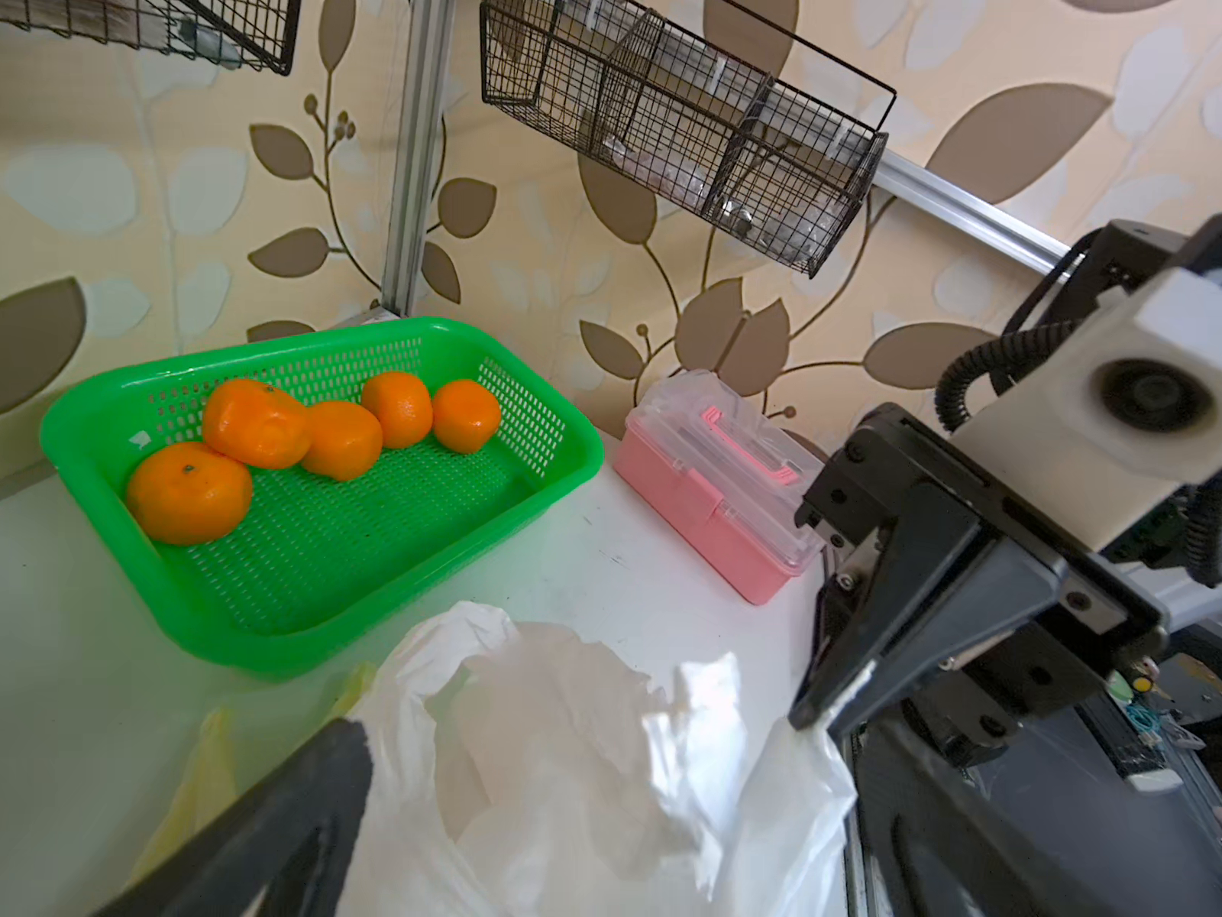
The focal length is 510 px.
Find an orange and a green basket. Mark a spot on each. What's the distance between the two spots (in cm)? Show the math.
Orange: at (189, 491), depth ≈ 37.5 cm
Green basket: at (266, 600), depth ≈ 39.2 cm
Offset in the image plane ≈ 9.1 cm
Depth offset = 39.2 - 37.5 = 1.7 cm
Distance = sqrt(offset in the image plane^2 + depth offset^2) = sqrt(9.1^2 + 1.7^2) = 9.3 cm
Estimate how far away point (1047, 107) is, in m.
0.487
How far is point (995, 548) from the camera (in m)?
0.151
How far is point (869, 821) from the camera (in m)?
0.092
